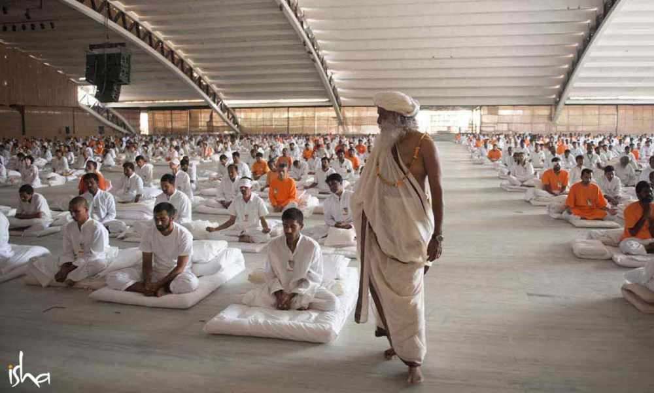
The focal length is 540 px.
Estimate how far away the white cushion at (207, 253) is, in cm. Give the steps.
Edges: (192, 246), (227, 246)
True span ≈ 36.7 cm
Apparent span = 227 − 192 = 35 px
Distance from the camera = focal length × true span ÷ apparent span = 540 × 36.7 ÷ 35 = 566.2 cm
